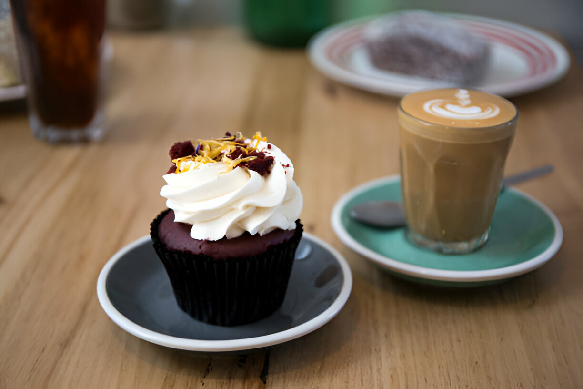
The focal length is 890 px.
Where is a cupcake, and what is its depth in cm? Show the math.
Pixel: (229, 229)
Edges: (226, 325), (229, 134)
Size in the image = √((229 - 226)² + (325 - 134)²) = 191 px
Actual size ≈ 10.0 cm
Distance = focal length · actual size / size in the image = 890 · 10.0 / 191 = 46.6 cm
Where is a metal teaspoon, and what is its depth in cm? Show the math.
Pixel: (397, 211)
Edges: (354, 219), (553, 168)
Size in the image = √((553 - 354)² + (219 - 168)²) = 205 px
Actual size ≈ 12.8 cm
Distance = focal length · actual size / size in the image = 890 · 12.8 / 205 = 55.6 cm
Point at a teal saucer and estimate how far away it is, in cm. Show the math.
Pixel: (476, 268)
Edges: (336, 233), (560, 245)
Size in the image = √((560 - 336)² + (245 - 233)²) = 224 px
Actual size ≈ 13.3 cm
Distance = focal length · actual size / size in the image = 890 · 13.3 / 224 = 52.8 cm
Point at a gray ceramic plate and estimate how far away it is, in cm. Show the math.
Pixel: (176, 329)
Edges: (101, 302), (347, 297)
Size in the image = √((347 - 101)² + (302 - 297)²) = 246 px
Actual size ≈ 13.1 cm
Distance = focal length · actual size / size in the image = 890 · 13.1 / 246 = 47.4 cm
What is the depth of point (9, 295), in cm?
50.0
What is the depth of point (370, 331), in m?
0.475
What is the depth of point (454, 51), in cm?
77.0
